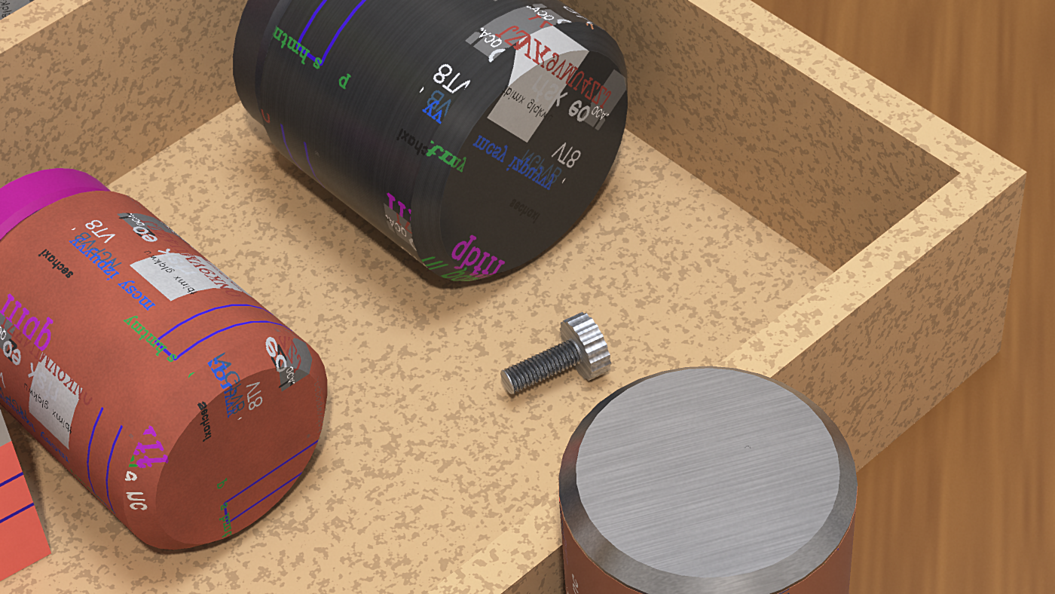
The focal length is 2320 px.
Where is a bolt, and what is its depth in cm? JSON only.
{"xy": [571, 352], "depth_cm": 67.5}
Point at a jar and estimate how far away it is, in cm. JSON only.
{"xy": [148, 364], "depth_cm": 60.7}
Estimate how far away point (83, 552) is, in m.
0.65
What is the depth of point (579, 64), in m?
0.67
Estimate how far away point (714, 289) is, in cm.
70.5
